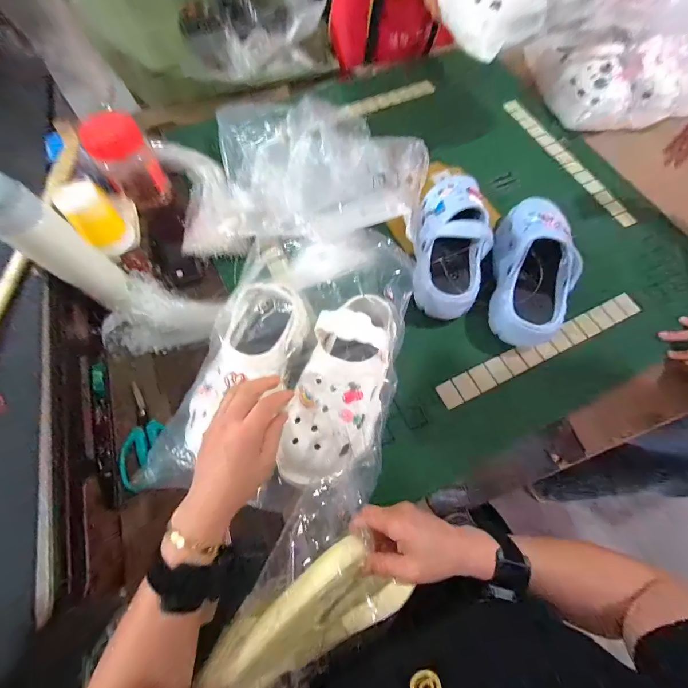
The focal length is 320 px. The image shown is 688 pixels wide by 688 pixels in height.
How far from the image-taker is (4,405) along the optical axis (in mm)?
377

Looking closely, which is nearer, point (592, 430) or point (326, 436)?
point (326, 436)

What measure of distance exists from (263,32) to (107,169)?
557 millimetres

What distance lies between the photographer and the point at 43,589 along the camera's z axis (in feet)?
1.00

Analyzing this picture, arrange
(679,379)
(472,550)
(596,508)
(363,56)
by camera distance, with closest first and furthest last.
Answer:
(472,550) < (679,379) < (363,56) < (596,508)

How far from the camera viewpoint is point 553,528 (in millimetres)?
1052

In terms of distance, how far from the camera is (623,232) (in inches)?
24.80

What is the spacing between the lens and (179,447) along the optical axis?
397 mm

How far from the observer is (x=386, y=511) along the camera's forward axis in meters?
0.36

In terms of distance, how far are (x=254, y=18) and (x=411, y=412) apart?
3.222 ft

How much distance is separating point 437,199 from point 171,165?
510mm

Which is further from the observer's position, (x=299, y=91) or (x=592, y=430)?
(x=299, y=91)

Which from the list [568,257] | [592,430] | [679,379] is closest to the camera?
[568,257]

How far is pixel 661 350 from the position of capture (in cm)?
53.1

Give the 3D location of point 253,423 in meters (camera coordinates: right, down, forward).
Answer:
(-0.089, 0.079, 0.315)

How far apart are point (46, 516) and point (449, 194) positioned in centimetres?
67.8

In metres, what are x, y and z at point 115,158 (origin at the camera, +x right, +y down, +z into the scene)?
(-0.382, -0.310, 0.535)

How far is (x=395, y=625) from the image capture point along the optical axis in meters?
0.47

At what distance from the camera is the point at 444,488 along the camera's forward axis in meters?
0.45

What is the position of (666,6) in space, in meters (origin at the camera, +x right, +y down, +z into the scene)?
(0.884, -0.927, 0.876)

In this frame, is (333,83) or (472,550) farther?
(333,83)

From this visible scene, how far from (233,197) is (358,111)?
0.39 m

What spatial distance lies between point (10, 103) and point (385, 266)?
35.57 inches
